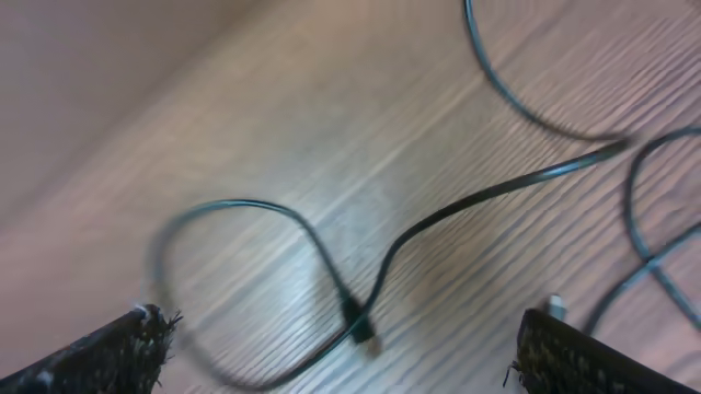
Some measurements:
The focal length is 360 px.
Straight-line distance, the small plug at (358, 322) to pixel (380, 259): 43 mm.
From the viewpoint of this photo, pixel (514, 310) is 222 mm away.
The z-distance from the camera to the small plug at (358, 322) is 230 mm.
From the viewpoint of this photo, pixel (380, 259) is 234 mm away.
